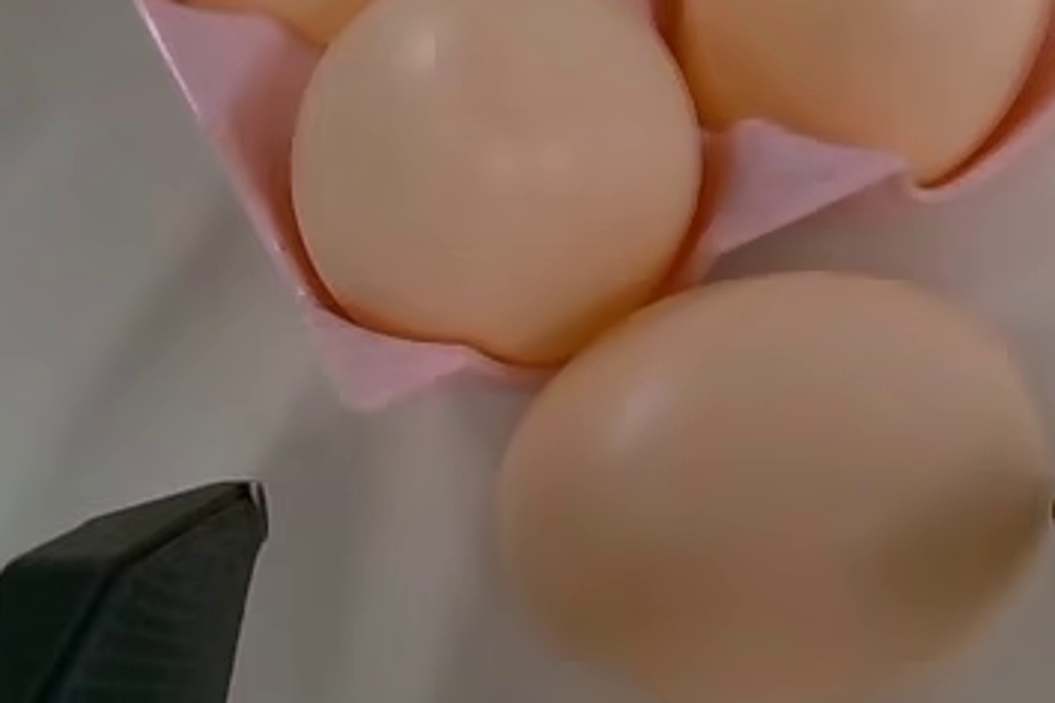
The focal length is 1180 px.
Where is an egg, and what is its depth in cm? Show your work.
Pixel: (782, 490)
Edge pixels: (537, 612), (1017, 373)
Size in the image = √((1017 − 537)² + (612 − 373)²) = 536 px
Physical size ≈ 4.6 cm
Distance = focal length × physical size ÷ size in the image = 1180 × 4.6 ÷ 536 = 10.1 cm
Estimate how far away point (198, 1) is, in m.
0.130
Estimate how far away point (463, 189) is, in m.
0.101
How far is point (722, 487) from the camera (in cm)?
9.3
